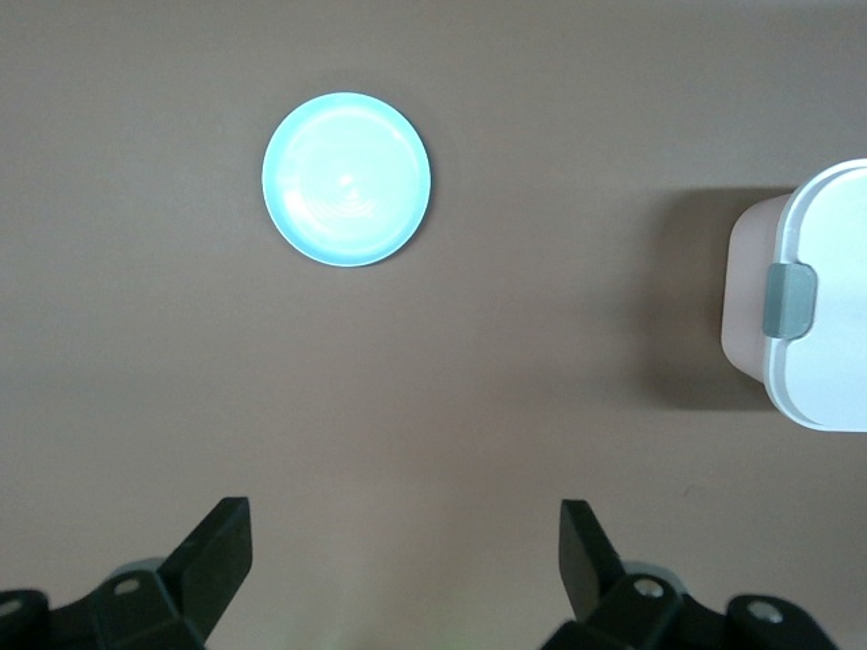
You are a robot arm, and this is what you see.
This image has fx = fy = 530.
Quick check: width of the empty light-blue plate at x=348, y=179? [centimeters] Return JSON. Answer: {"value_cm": 18.6}
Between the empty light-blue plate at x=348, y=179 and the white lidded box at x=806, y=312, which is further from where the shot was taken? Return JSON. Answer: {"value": "empty light-blue plate"}
